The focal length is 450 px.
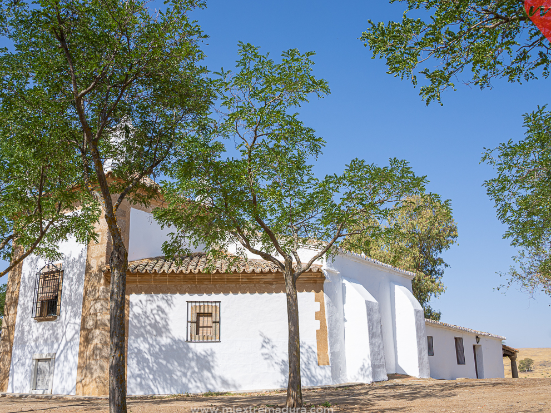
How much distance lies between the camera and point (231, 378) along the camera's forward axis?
13.0 m

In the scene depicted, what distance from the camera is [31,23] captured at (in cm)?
716

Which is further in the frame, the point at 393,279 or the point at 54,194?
the point at 393,279

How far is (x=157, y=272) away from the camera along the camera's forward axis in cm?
1325

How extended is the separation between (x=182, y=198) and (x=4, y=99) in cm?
371

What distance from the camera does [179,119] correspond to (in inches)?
351

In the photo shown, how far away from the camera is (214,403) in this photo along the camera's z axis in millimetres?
10360

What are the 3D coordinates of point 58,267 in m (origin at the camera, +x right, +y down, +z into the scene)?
(-7.04, 1.98, 14.38)

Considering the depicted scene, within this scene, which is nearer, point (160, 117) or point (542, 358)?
point (160, 117)

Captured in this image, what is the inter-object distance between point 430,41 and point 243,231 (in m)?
5.63

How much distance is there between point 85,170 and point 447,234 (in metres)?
23.9

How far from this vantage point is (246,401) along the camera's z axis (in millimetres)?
10727

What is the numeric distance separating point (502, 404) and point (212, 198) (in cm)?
693

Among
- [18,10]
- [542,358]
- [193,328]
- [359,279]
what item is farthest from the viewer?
[542,358]

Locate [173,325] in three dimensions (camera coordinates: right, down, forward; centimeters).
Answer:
(-302, 351, 1321)

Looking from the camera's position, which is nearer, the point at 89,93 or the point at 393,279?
the point at 89,93

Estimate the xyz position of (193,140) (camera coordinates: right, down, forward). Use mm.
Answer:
(-1602, -1295, 8745)

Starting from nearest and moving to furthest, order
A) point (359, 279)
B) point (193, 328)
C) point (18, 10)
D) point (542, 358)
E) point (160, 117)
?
1. point (18, 10)
2. point (160, 117)
3. point (193, 328)
4. point (359, 279)
5. point (542, 358)

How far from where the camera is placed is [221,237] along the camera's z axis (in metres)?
9.81

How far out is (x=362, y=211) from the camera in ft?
31.2

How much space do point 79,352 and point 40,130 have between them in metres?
7.54

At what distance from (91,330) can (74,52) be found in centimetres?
853

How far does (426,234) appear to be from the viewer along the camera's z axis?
27011 millimetres
